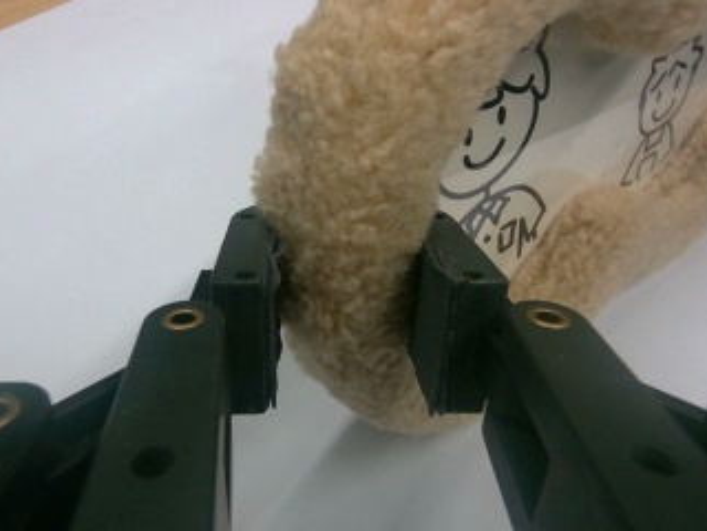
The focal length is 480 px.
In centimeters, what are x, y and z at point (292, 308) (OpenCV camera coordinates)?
(-1.3, 0.9, 10.1)

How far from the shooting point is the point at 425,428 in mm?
136

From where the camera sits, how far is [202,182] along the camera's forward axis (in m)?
0.207

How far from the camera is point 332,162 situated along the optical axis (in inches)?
3.48

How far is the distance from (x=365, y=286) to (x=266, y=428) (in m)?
0.070

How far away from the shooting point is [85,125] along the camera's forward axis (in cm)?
22.9

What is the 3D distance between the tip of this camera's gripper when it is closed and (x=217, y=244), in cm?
9.0

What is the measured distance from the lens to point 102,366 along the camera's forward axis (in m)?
0.147

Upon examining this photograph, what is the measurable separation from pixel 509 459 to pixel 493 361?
0.015 m

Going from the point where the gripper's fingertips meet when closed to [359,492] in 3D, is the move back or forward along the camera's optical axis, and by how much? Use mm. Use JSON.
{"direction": "forward", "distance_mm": 25}

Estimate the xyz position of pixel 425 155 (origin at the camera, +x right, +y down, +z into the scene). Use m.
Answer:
(0.013, -0.020, 0.090)

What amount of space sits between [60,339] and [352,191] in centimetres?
12.3

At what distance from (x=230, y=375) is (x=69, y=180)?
171 millimetres

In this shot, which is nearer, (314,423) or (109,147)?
(314,423)

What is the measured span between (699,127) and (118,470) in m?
0.195

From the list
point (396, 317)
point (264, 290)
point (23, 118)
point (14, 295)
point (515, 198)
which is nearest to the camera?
point (264, 290)

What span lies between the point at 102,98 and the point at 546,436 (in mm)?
266

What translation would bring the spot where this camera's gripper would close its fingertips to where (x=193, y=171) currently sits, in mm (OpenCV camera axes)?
(-67, -38, 104)

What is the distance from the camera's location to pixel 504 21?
0.087 m

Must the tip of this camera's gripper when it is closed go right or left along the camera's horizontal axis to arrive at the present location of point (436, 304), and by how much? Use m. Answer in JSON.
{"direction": "right", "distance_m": 0.020}

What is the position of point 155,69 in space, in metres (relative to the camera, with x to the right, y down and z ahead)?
(-0.115, -0.113, 0.267)

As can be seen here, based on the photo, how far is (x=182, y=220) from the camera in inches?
7.54

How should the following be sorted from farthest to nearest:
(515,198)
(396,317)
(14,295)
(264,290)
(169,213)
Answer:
(169,213) → (14,295) → (515,198) → (396,317) → (264,290)

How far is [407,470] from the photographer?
137mm

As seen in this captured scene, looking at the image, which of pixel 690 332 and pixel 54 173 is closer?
pixel 690 332

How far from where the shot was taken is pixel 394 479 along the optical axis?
135 millimetres

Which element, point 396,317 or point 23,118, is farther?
point 23,118
